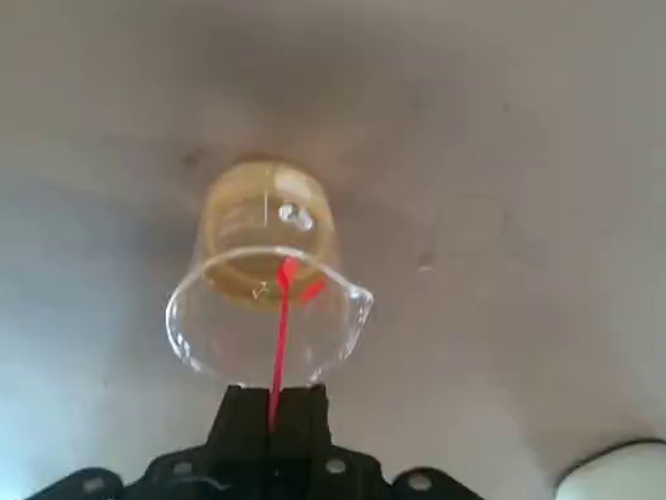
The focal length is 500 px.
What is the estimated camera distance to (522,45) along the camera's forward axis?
23.9 cm

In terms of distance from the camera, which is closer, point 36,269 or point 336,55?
point 336,55

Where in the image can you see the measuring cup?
[266,282]

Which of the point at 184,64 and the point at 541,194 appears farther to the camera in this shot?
the point at 541,194

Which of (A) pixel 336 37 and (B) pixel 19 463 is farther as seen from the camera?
(B) pixel 19 463

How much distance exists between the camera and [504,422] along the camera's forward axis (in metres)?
0.397

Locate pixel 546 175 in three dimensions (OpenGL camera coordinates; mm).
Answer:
(117, 41, -278)

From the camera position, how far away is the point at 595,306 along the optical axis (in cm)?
33.5

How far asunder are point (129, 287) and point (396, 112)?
18.7cm

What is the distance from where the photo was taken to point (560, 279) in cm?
32.0

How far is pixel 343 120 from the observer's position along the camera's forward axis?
25.2 centimetres

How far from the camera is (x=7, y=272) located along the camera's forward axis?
28.3 centimetres

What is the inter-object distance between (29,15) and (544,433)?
444 mm

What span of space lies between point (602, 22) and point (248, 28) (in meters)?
0.165

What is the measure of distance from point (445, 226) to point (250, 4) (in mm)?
158

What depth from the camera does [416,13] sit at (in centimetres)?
22.7

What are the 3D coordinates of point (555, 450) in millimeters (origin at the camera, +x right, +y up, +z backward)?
(188, -171, -424)

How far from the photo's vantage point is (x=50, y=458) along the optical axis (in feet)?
1.252
